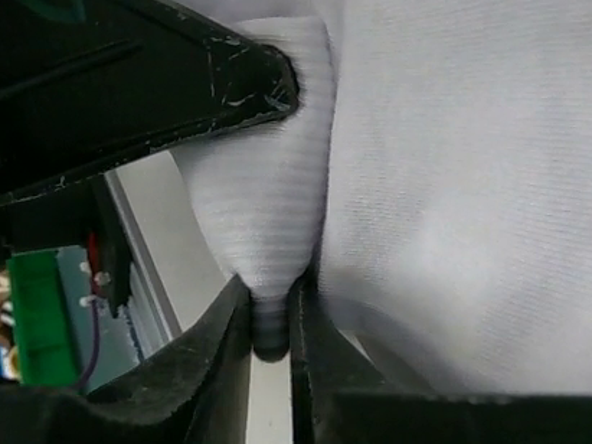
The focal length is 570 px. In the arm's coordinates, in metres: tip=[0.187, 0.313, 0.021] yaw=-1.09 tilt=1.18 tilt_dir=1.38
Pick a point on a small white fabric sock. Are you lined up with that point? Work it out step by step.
Small white fabric sock: at (533, 225)
Where the gripper would land, going straight down: (324, 279)
Gap right in the image ≈ 0.064 m
Gap up in the image ≈ 0.032 m
Image right, in the arm's axes = (cos(yaw), sin(yaw)) = (cos(-1.09), sin(-1.09)) = (0.462, -0.887)
Image up, in the arm's axes = (-sin(yaw), cos(yaw)) = (0.887, 0.462)
Move = gap right × image right + gap up × image up = 0.064 × (0.462, -0.887) + 0.032 × (0.887, 0.462) = (0.058, -0.042) m
New position = tip + move = (0.187, 0.313) + (0.058, -0.042) = (0.245, 0.271) m
Distance to move = √(0.058² + (-0.042)²) = 0.072 m
Lined up (within 0.02 m)? 0.072 ≥ 0.02, so no
